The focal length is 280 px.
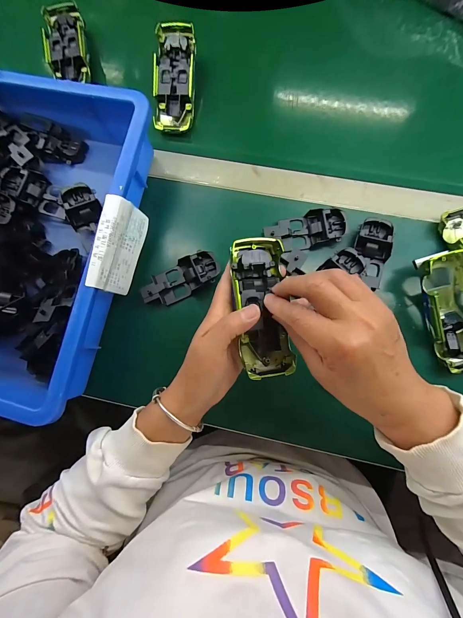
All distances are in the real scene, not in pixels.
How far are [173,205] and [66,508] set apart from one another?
14.83 inches

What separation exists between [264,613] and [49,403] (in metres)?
0.233

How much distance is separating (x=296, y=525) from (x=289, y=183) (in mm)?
384

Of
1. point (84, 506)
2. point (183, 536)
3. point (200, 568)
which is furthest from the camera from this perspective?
point (84, 506)

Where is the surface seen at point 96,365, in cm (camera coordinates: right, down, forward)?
(-16.7, 7.0, 34.1)

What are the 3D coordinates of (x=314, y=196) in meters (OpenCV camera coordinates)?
(0.114, -0.153, 0.375)

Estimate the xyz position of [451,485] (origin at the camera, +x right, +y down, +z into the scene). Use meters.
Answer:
(0.161, 0.129, 0.202)

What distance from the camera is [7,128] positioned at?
13.84 inches

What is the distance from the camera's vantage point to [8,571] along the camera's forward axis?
0.691 ft

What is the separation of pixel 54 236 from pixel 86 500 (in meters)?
0.313

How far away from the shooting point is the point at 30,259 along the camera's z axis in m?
0.345

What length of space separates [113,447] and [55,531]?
8.1 centimetres

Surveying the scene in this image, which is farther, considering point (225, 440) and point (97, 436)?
point (225, 440)

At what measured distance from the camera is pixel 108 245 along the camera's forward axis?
11.36 inches

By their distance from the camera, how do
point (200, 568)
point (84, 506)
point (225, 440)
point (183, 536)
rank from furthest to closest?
point (225, 440), point (84, 506), point (183, 536), point (200, 568)

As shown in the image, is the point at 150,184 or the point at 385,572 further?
the point at 150,184

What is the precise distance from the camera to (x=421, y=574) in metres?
0.218

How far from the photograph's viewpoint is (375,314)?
0.200 m

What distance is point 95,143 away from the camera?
0.386 m

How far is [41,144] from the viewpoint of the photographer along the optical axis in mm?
362

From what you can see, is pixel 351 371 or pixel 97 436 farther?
pixel 97 436

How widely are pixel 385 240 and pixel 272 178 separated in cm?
16.7

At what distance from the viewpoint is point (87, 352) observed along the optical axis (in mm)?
309
